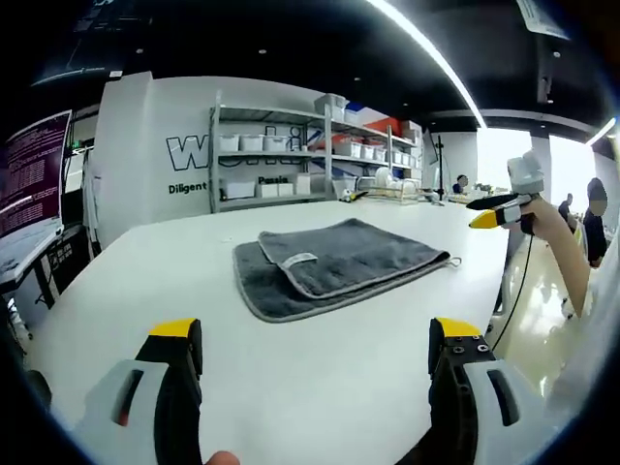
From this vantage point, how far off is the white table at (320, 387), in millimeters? 135 millimeters
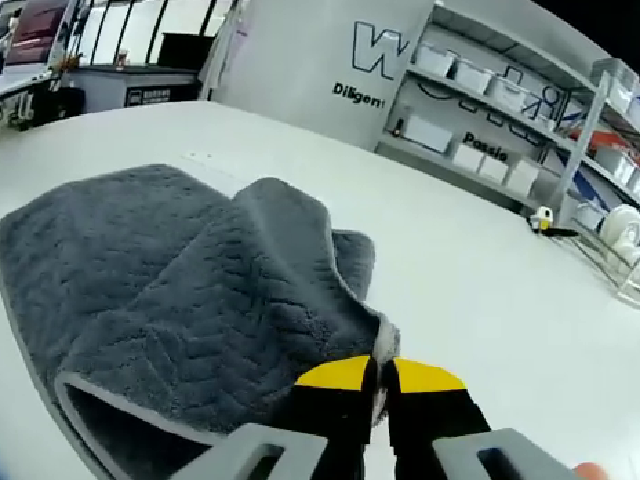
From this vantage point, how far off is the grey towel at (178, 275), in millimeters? 222 millimeters
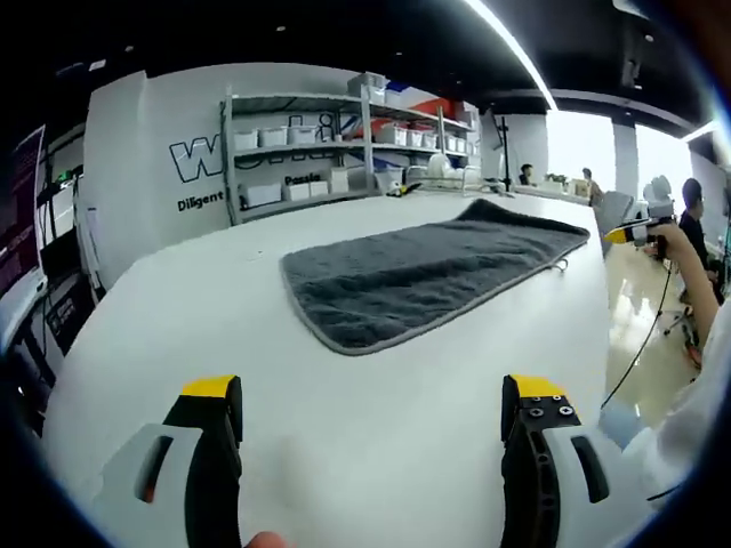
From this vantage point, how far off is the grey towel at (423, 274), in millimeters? 296 millimeters
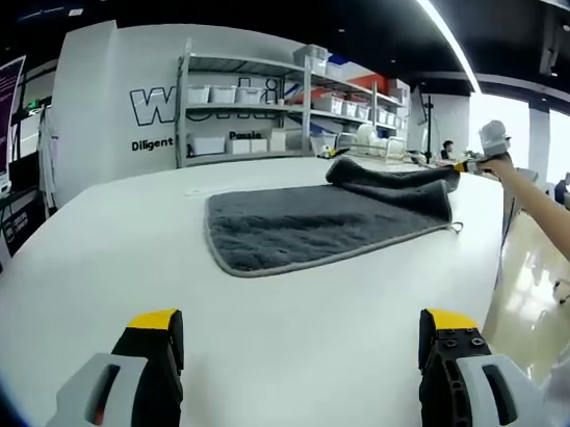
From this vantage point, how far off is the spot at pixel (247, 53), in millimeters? 2538 millimeters
